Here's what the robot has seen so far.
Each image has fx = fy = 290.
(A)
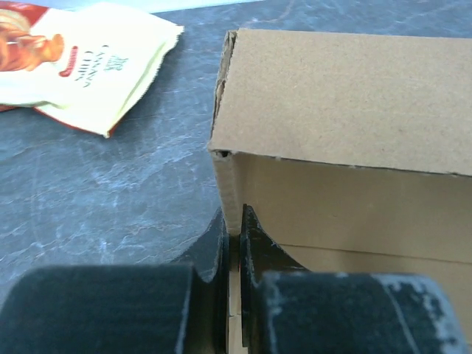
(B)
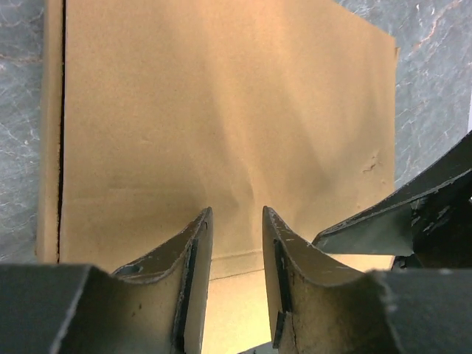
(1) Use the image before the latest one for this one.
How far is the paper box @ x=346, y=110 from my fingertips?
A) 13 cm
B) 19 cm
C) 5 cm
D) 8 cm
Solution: D
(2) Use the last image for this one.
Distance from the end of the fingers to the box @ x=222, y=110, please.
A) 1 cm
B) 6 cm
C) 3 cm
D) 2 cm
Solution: B
